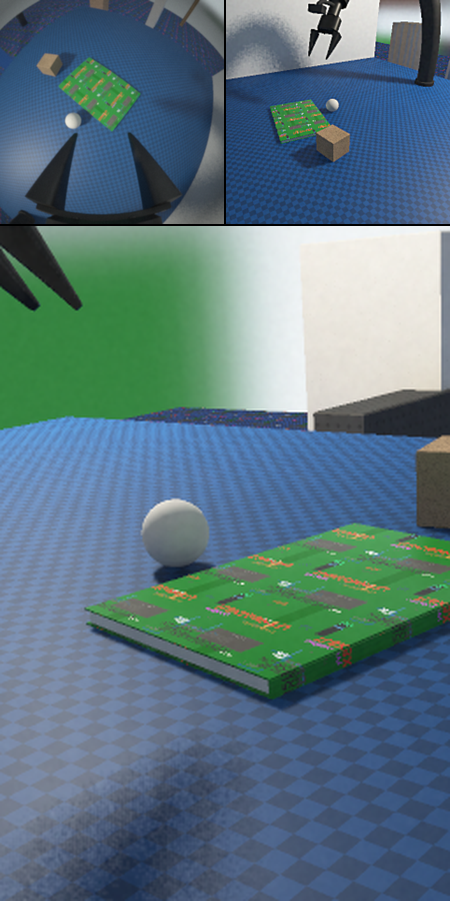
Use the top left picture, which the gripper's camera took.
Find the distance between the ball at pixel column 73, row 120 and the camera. 262 mm.
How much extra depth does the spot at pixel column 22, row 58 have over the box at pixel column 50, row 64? 50 mm.
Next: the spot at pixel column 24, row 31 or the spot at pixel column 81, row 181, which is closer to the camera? The spot at pixel column 81, row 181.
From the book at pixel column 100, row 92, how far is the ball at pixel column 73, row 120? 123 mm.
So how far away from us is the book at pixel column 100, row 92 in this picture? 325 mm.
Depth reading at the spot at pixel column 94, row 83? 329 mm.
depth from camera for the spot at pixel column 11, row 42 1060 mm.
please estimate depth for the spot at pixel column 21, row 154 252 mm.
